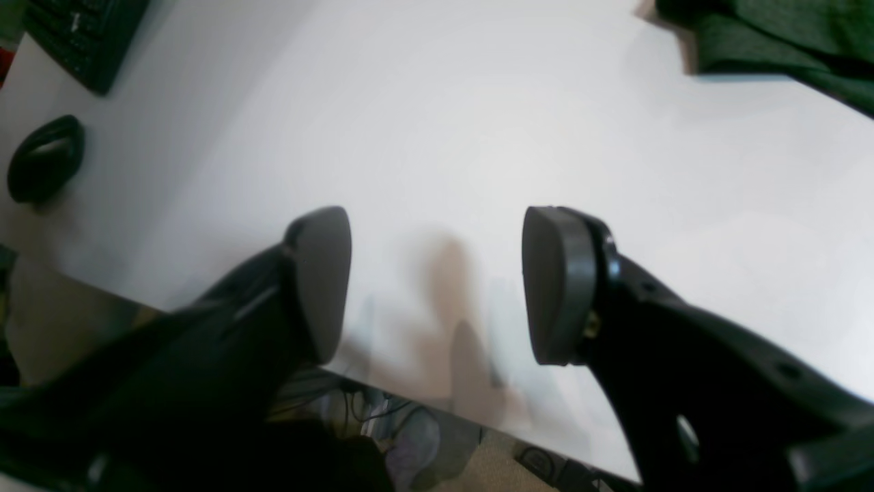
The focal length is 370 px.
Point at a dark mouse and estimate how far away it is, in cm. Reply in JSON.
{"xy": [44, 157], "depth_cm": 31.8}
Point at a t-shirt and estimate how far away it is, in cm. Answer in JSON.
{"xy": [785, 42], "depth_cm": 13.8}
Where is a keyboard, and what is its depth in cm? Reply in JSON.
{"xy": [82, 34], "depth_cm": 33.0}
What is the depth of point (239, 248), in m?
0.246
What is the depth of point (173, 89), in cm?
31.1
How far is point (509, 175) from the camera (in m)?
0.175
